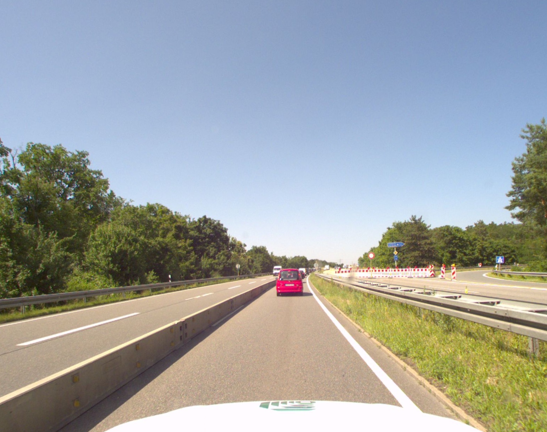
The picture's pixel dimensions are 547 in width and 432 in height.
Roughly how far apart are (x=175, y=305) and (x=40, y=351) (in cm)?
928

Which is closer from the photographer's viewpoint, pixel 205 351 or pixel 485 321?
pixel 485 321

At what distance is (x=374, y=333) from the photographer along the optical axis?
7153 mm

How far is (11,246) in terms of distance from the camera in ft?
60.0

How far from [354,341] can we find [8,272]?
62.0 feet

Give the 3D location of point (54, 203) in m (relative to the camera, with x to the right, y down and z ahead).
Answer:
(-22.53, -1.10, 36.78)

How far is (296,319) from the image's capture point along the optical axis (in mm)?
10411

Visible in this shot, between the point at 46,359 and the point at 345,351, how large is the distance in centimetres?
544

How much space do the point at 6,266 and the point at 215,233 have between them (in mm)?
48453

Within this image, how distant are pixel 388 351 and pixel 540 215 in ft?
126

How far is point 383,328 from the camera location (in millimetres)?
7422

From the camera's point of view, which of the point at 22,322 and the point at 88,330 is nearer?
the point at 88,330

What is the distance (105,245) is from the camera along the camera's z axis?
2743 cm

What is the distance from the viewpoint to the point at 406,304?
857 cm

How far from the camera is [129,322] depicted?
1045 centimetres

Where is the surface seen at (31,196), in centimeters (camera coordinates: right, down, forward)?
(-2295, -169, 3403)

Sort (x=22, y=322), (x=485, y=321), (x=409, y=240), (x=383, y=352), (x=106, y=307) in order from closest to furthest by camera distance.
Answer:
(x=485, y=321) < (x=383, y=352) < (x=22, y=322) < (x=106, y=307) < (x=409, y=240)

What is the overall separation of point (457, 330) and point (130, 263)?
2676cm

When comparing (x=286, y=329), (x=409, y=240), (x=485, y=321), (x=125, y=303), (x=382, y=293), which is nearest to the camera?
(x=485, y=321)

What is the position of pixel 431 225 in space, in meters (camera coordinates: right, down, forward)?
(32.91, 2.10, 71.41)

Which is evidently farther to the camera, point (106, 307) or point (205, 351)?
point (106, 307)

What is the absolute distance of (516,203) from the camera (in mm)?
37965

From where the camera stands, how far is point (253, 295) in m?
19.4
